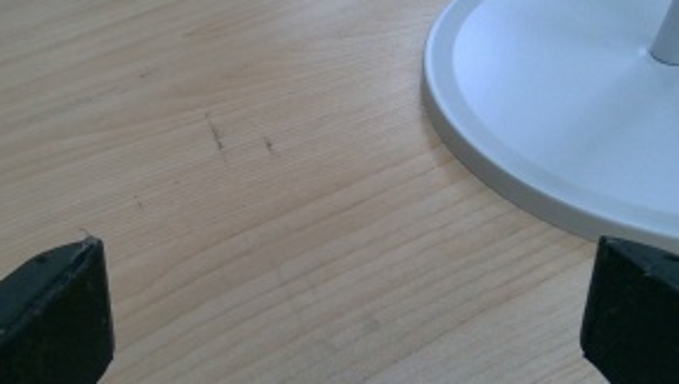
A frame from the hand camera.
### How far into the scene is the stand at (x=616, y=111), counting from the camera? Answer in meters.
0.217 meters

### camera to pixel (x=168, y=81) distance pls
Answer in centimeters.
27.7 centimeters

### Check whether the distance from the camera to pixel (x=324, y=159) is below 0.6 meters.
yes

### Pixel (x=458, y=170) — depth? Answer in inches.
8.5 inches

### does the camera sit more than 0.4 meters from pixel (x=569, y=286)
no

